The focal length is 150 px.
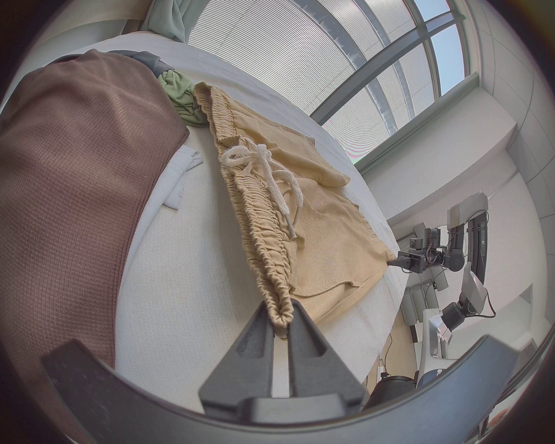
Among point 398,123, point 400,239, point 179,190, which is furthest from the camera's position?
point 400,239

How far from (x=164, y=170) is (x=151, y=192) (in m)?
0.029

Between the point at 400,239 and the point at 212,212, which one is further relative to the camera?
the point at 400,239

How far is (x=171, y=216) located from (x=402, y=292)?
81.3 cm

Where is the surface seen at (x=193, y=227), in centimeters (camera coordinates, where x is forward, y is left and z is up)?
(12.5, 7.6, -0.4)

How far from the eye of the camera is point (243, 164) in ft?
0.422

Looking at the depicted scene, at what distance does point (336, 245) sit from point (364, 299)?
133mm

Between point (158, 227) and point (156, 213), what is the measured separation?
13mm

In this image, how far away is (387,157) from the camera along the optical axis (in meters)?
1.626

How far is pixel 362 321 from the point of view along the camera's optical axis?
214mm

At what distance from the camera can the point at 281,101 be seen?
68.3 centimetres

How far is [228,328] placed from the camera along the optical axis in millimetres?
100

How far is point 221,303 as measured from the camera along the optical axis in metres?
0.107

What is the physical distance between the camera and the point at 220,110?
16.4 centimetres

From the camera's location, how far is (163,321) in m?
0.074

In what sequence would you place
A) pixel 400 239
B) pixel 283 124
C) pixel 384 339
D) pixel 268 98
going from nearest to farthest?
pixel 384 339
pixel 283 124
pixel 268 98
pixel 400 239

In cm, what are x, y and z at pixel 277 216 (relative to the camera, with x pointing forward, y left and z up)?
(11.4, 0.0, 0.5)

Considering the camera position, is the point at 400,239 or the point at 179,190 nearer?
the point at 179,190

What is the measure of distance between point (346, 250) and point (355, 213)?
211 mm

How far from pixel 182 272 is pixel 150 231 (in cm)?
4.2

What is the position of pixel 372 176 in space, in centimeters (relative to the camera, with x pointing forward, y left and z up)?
(179.7, -131.4, 64.1)

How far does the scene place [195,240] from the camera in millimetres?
120

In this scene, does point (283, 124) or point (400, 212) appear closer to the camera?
point (283, 124)
